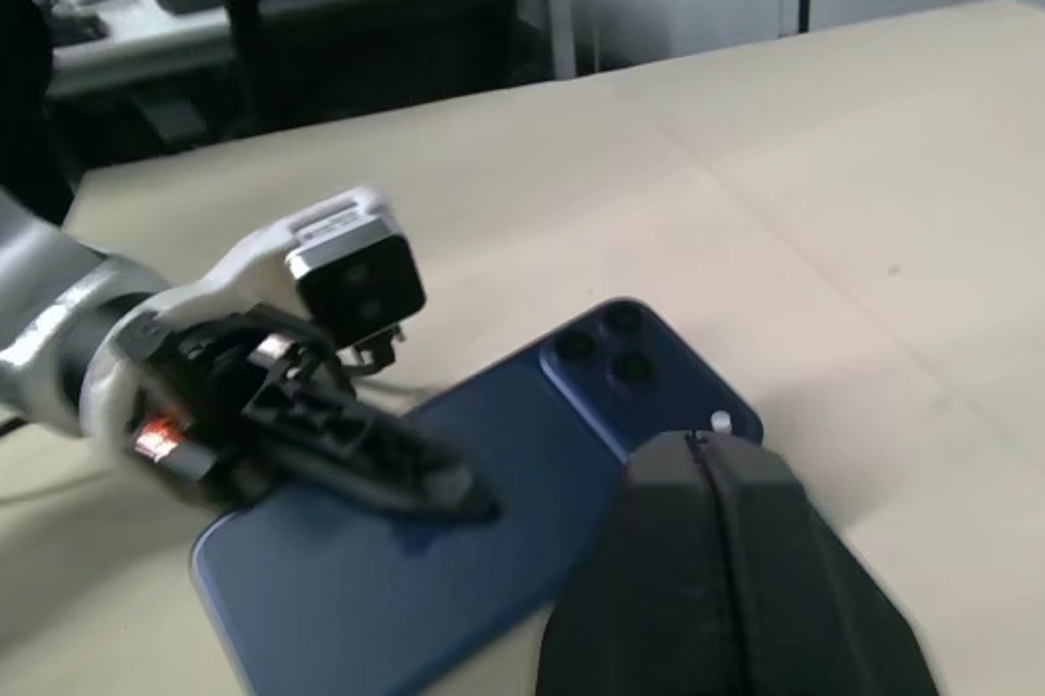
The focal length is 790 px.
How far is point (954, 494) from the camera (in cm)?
26.9
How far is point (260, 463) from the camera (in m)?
0.214
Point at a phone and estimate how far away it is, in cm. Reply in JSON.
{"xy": [328, 560], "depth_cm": 20.1}
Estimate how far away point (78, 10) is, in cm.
103.6
